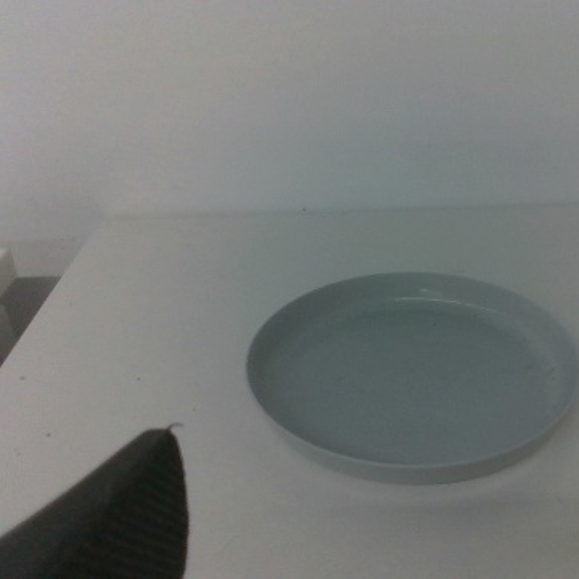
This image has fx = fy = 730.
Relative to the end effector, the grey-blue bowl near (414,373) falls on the right.
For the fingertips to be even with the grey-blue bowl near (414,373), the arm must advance 0.27 meters.
